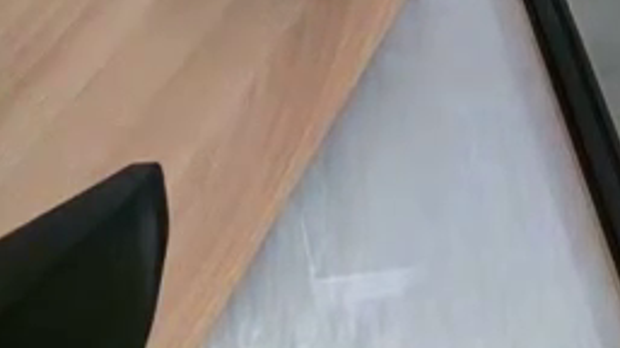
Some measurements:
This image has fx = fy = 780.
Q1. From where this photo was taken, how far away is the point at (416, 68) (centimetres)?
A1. 48.5

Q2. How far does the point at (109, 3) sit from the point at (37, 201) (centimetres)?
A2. 11.0

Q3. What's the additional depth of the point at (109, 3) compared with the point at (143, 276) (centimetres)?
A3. 29.0

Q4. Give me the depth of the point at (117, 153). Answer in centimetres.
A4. 36.0

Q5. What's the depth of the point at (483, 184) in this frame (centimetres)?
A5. 46.2

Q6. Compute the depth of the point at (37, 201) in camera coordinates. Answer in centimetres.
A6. 34.3

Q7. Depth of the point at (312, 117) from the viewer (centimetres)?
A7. 39.2

